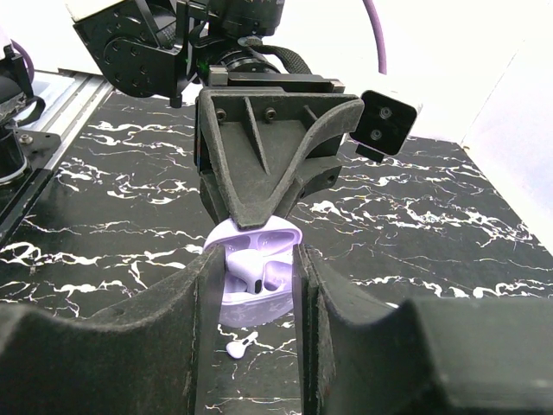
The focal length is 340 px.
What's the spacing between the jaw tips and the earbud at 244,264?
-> 0.9 cm
